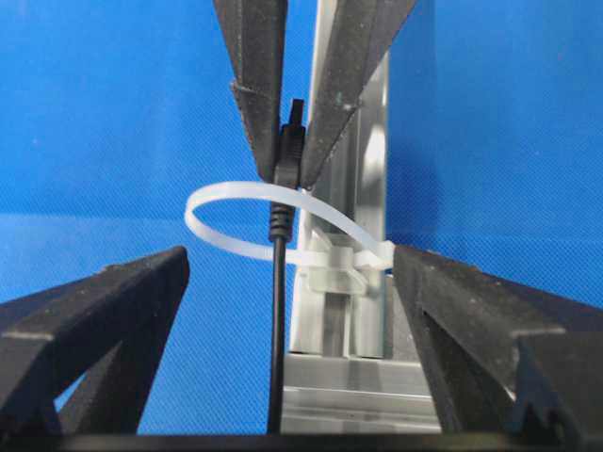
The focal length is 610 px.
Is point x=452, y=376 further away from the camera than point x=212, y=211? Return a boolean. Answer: false
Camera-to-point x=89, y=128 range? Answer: ~10.4 in
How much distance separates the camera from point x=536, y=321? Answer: ~3.5 in
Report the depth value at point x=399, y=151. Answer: ~9.9 in
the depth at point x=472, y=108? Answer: ~10.1 in
